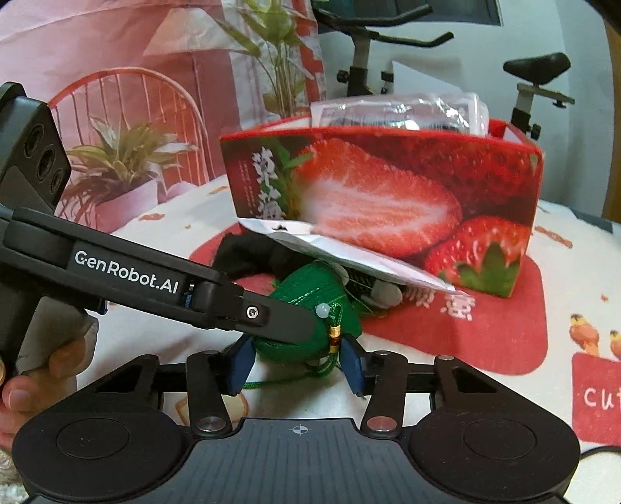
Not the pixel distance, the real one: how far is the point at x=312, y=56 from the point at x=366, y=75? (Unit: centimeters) Straight line: 24.8 cm.
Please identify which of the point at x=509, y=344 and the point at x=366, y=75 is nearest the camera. The point at x=509, y=344, I think.
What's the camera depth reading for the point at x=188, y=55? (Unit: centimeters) About 52.1 cm from the camera.
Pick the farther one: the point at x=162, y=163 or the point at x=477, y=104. It's the point at x=162, y=163.
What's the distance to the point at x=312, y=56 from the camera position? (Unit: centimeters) Depth: 84.6 cm.
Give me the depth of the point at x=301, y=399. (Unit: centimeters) That's 18.0 cm.
